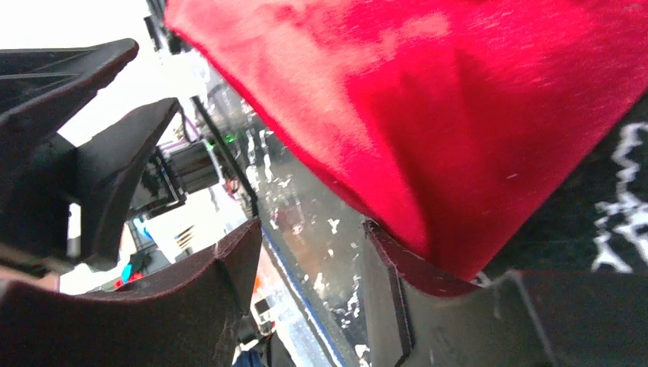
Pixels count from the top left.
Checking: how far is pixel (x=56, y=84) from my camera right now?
6.9 inches
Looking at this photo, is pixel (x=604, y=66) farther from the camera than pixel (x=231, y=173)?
no
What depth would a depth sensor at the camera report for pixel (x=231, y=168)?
16.7 inches
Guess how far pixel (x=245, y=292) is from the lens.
4.7 inches
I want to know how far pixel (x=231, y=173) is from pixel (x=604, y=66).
16.2 inches
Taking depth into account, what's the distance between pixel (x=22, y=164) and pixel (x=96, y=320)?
6.1 inches
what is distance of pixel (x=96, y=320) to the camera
1.8 inches
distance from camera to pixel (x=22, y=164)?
5.9 inches
